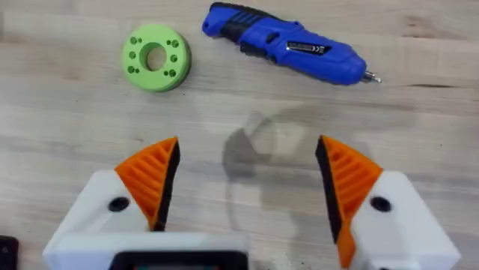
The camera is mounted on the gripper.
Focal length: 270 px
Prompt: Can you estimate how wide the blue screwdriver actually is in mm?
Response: Around 51 mm

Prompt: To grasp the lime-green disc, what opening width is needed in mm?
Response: Around 91 mm

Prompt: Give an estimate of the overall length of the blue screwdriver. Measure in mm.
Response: Around 203 mm

